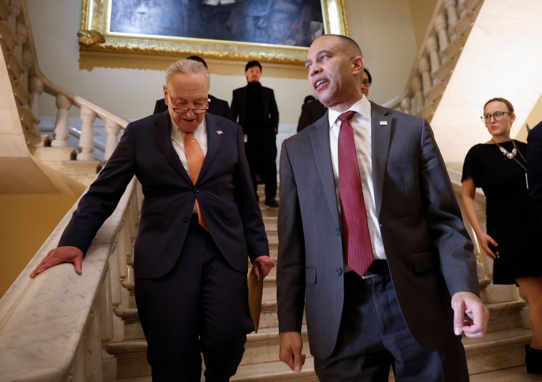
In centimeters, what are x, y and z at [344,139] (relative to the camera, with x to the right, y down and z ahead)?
(25, -17, 151)

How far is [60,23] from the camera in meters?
6.40

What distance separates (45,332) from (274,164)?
3.64 metres

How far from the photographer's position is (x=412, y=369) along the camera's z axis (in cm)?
127

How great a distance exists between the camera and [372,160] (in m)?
1.43

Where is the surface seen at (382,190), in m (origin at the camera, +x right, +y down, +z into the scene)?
(0.34, 0.00, 1.37)

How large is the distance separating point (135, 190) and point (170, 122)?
156 centimetres

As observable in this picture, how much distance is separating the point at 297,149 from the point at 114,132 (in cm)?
371

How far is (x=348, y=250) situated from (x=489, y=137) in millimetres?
4924

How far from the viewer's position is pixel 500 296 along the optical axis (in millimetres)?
3281

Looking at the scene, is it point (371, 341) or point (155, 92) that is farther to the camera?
point (155, 92)

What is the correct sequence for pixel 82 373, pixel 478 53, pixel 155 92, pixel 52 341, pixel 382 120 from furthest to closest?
pixel 155 92 > pixel 478 53 > pixel 382 120 > pixel 82 373 > pixel 52 341

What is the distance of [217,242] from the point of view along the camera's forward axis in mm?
1702

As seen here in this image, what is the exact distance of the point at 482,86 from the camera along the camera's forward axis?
503 centimetres

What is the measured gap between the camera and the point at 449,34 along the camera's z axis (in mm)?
5188

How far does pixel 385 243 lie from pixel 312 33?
6.78 meters

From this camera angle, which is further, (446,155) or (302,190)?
(446,155)

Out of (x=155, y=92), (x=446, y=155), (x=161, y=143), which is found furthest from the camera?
(x=155, y=92)

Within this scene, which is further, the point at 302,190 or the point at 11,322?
the point at 302,190

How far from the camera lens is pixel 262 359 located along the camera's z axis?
8.41 ft

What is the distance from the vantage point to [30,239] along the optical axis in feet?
19.8

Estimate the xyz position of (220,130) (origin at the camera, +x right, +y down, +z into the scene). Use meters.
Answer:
(-0.22, -0.26, 1.96)

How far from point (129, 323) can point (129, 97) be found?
4644 millimetres
